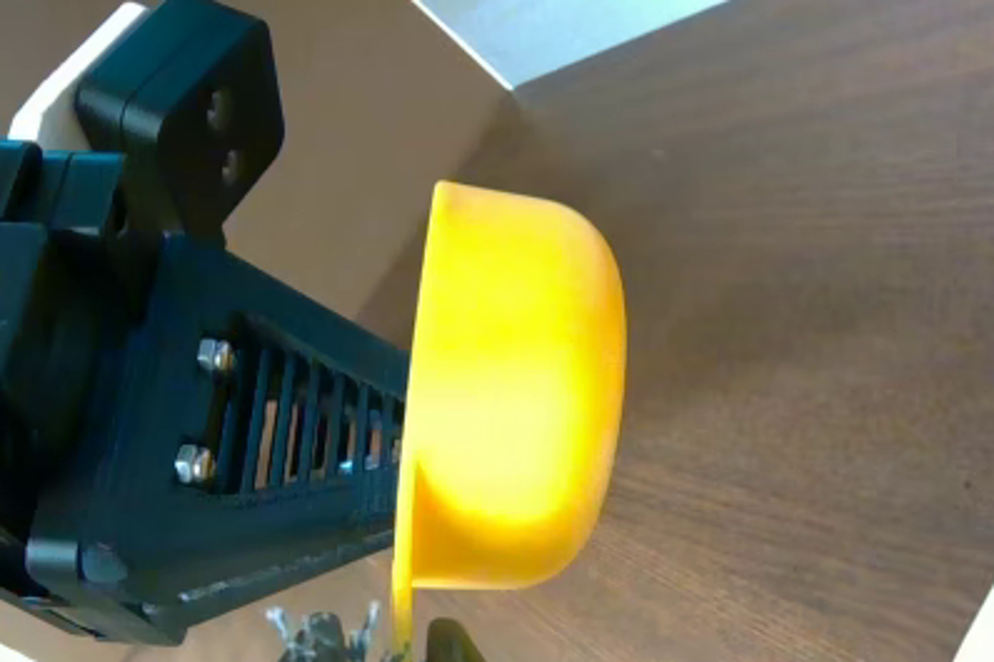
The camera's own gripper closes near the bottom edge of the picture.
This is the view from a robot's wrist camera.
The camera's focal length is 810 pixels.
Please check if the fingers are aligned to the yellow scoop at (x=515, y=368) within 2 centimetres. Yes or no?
no
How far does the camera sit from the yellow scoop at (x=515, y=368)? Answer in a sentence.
It's roughly 10.5 centimetres from the lens.
